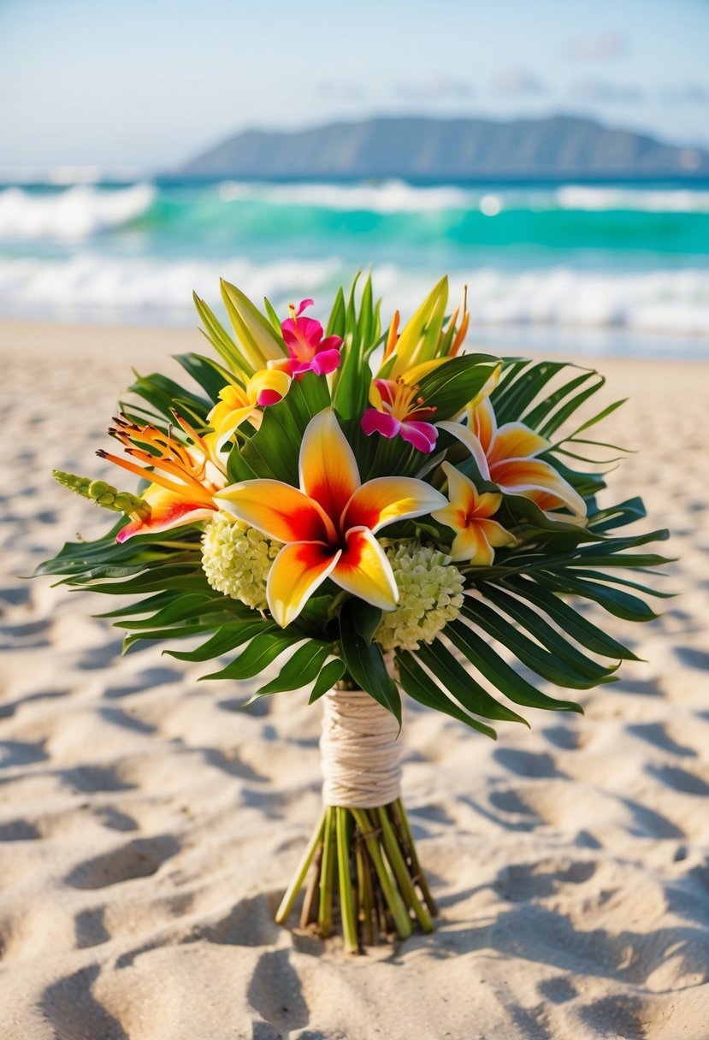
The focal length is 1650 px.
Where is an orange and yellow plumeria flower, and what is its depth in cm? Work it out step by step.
Position in the image: (327, 521)
Edge pixels: (268, 583), (410, 477)
Apparent size = sqrt((410 - 268)**2 + (583 - 477)**2) = 177 px
Real size ~ 10.4 cm
Distance from the camera = focal length * real size / apparent size = 1650 * 10.4 / 177 = 96.9 cm
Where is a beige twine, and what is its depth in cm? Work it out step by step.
Position in the image: (358, 751)
Edge pixels: (350, 689), (368, 808)
Apparent size = sqrt((368 - 350)**2 + (808 - 689)**2) = 120 px
Real size ~ 8.3 cm
Distance from the camera = focal length * real size / apparent size = 1650 * 8.3 / 120 = 114.1 cm
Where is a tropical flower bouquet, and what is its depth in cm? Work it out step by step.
Position in the image: (367, 549)
Edge pixels: (227, 284), (429, 929)
Apparent size = sqrt((429 - 227)**2 + (929 - 284)**2) = 676 px
Real size ~ 41.9 cm
Distance from the camera = focal length * real size / apparent size = 1650 * 41.9 / 676 = 102.3 cm
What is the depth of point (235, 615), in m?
1.02
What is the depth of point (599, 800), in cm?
150.0
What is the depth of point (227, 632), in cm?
101.3
